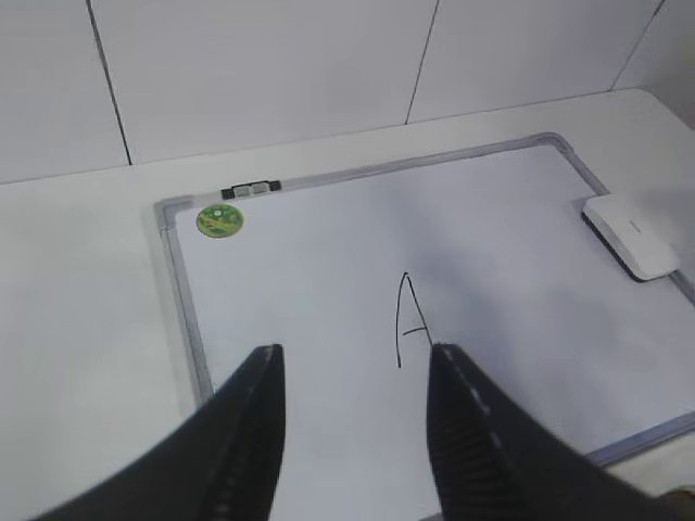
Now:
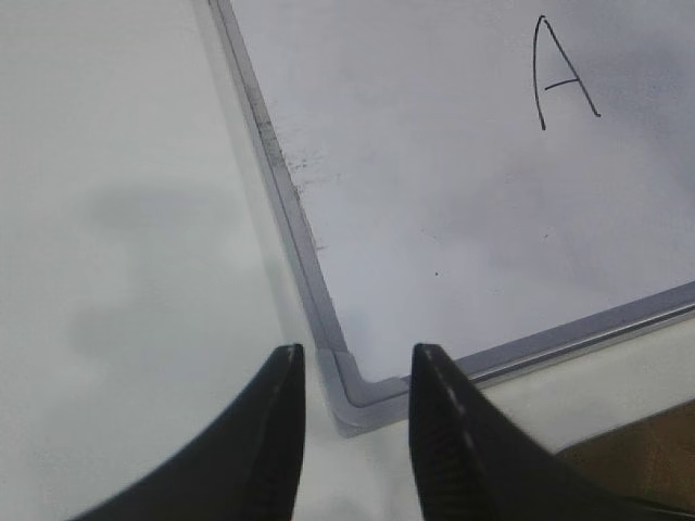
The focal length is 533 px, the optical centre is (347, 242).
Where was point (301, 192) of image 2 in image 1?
hidden
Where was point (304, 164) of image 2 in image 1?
hidden
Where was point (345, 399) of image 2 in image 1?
out of view
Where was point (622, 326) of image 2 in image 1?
out of view
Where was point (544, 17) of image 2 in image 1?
[407, 274]
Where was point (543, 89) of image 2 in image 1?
[401, 334]
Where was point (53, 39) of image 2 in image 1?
[28, 261]
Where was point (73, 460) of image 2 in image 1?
out of view
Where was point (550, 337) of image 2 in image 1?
out of view
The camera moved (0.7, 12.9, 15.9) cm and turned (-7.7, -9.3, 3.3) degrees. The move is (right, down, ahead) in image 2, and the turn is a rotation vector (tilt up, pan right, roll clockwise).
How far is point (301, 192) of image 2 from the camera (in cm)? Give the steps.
Match in image 1: hidden, so can't triangulate
Estimated depth ≈ 36.2 cm
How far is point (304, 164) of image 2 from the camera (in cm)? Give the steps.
Match in image 1: hidden, so can't triangulate
Estimated depth ≈ 37.4 cm
